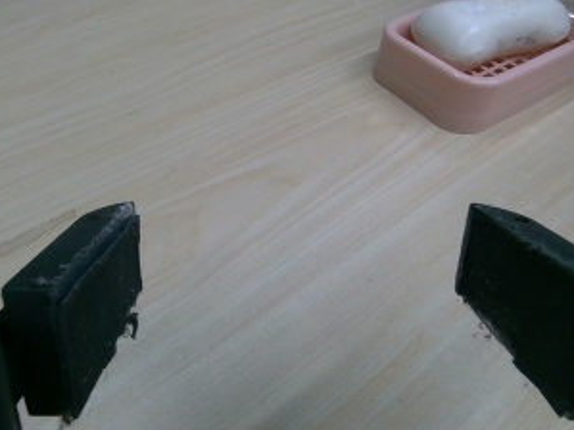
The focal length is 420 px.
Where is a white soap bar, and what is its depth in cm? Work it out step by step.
Pixel: (513, 22)
Opposite edges: (419, 44), (566, 8)
Apparent size = √((566 - 419)² + (44 - 8)²) = 151 px
True size ≈ 9.2 cm
Depth = focal length × true size / apparent size = 420 × 9.2 / 151 = 25.6 cm
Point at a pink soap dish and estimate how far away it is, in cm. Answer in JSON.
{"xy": [467, 98], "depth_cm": 22.7}
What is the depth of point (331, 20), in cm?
32.9
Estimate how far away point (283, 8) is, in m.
0.342
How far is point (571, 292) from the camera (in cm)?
6.7
